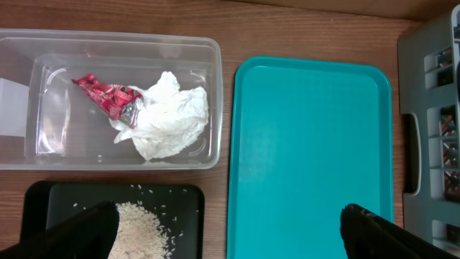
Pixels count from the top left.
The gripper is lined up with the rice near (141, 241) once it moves 14.9 cm left and 26.4 cm down.
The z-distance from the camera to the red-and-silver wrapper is 36.2 cm.
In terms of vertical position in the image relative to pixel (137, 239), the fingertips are further up.
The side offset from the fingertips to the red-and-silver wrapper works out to 18.2 cm left.
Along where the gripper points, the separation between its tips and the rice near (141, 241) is 19.5 cm.
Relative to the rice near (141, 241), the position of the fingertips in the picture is higher.
